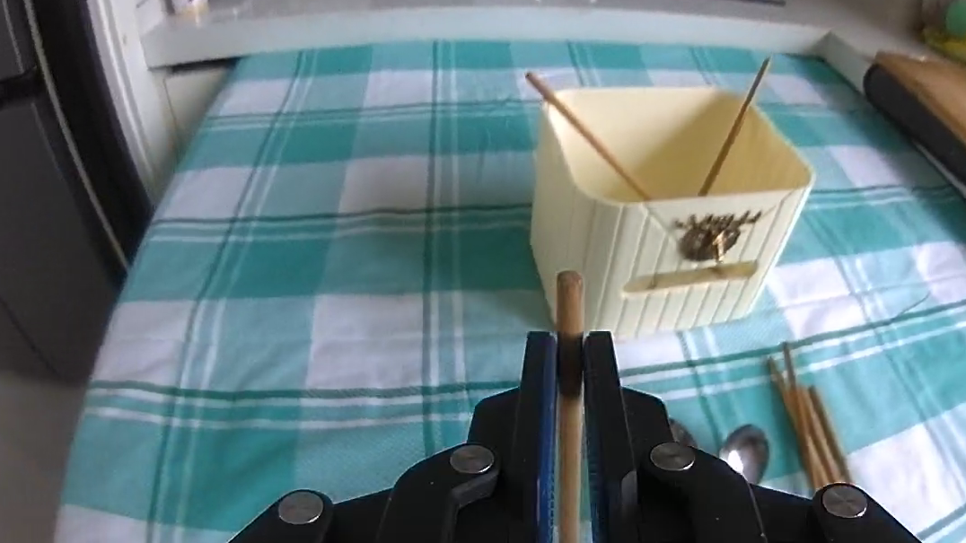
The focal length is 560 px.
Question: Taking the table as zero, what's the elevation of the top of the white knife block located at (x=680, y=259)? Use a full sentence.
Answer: The top of the white knife block located at (x=680, y=259) is 12 cm above the table.

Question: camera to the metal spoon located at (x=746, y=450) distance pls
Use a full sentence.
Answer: Measured from the camera, the metal spoon located at (x=746, y=450) is 29 cm away.

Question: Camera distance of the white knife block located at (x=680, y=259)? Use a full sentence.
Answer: The white knife block located at (x=680, y=259) sits 33 cm from the camera.

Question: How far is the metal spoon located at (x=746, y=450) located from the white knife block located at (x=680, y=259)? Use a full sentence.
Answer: Between the metal spoon located at (x=746, y=450) and the white knife block located at (x=680, y=259), the distance is 12 cm.

